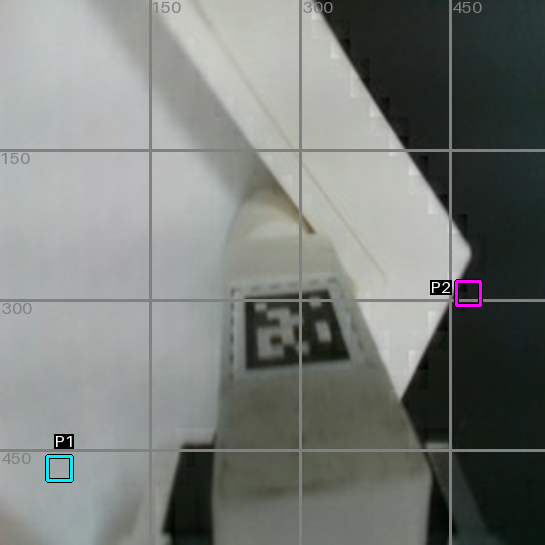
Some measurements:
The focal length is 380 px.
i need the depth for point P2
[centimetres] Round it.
It's roughly 16 centimetres from the lens.
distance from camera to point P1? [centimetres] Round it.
It's about 15 centimetres away.
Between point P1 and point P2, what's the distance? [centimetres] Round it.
Around 17 centimetres.
